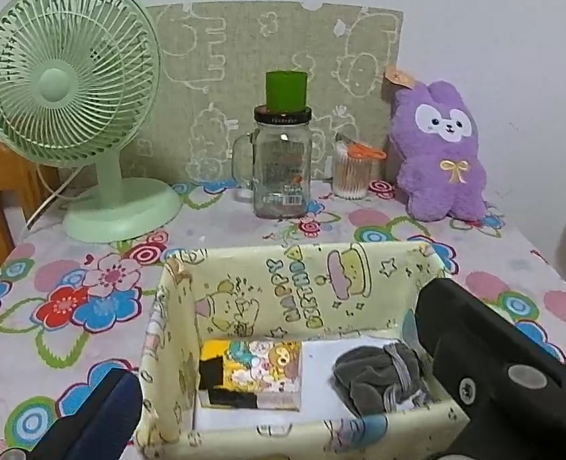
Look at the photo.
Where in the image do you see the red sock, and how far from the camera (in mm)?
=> not in view
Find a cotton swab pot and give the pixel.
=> (351, 171)
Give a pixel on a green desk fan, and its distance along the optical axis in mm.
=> (72, 100), 365 millimeters
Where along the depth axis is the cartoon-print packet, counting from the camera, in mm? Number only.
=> 273
